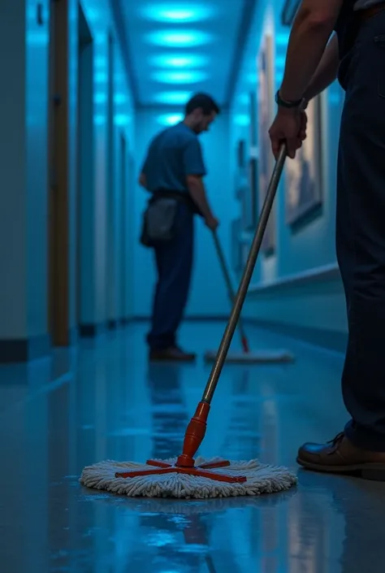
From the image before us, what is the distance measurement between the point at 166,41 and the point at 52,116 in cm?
520

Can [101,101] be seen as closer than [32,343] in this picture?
No

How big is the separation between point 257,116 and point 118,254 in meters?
2.65

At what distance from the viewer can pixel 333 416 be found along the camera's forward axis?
2145 millimetres

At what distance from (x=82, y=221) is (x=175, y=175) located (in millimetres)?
3277

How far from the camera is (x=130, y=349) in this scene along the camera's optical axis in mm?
5402

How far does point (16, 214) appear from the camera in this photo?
13.5 ft

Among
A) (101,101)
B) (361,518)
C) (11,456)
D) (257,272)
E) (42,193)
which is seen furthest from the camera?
(257,272)

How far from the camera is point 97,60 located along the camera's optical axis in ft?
25.5

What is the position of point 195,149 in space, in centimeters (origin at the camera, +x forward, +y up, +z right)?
(437, 70, 1)

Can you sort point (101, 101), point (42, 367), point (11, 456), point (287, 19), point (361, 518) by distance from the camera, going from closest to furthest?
point (361, 518)
point (11, 456)
point (42, 367)
point (287, 19)
point (101, 101)

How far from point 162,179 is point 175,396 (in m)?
1.99

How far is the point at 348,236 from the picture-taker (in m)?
1.45

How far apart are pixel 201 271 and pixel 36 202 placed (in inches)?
354

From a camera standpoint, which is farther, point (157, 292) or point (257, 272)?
point (257, 272)

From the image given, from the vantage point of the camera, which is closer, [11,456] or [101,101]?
[11,456]

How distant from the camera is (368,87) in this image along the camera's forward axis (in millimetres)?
1394

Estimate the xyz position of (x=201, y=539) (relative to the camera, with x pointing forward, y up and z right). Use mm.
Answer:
(988, -290, 10)

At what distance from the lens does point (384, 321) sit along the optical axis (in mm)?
1388

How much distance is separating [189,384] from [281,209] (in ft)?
14.9

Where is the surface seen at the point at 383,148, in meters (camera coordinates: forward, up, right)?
(1.39, 0.22, 0.31)

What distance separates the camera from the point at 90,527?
1046 mm

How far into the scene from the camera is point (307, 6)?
141cm
